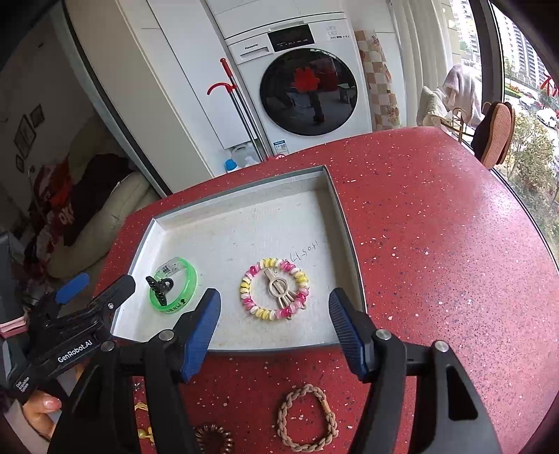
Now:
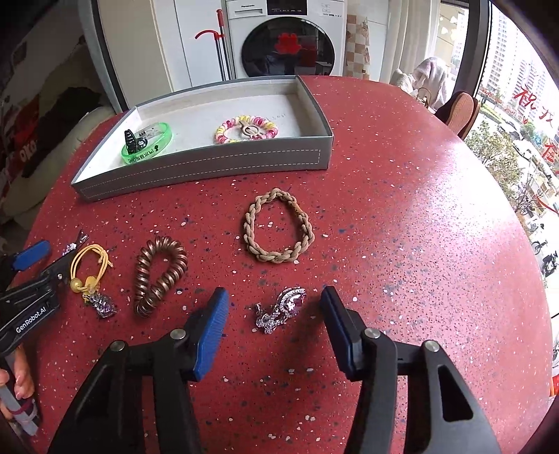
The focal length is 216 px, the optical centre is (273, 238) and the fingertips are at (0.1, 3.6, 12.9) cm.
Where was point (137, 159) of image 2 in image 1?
[167, 314]
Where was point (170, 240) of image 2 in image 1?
[217, 425]
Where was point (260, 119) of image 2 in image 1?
[288, 265]
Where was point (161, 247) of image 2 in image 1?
[210, 430]
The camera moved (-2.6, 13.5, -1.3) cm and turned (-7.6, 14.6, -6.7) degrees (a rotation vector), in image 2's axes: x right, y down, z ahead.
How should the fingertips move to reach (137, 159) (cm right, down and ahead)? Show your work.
In image 1: (167, 314)
Lens distortion: too large to triangulate
Estimated depth ≈ 20.8 cm
Right of the camera ≈ -16.3 cm
Down from the camera ≈ -9.5 cm
From the fingertips = (right, down, depth) - fingertips = (-16.3, -9.5, 20.8) - (0.1, 3.6, 12.9) = (-16.4, -13.1, 7.9) cm
If I closed now, would that point be between the fingertips? no
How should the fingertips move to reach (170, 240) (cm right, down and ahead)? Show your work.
In image 1: (217, 425)
Lens distortion: too large to triangulate
Estimated depth ≈ 14.2 cm
Right of the camera ≈ -7.4 cm
Down from the camera ≈ 0.2 cm
From the fingertips = (right, down, depth) - fingertips = (-7.4, 0.2, 14.2) - (0.1, 3.6, 12.9) = (-7.5, -3.4, 1.3) cm
If I closed now, would that point be between the fingertips? no
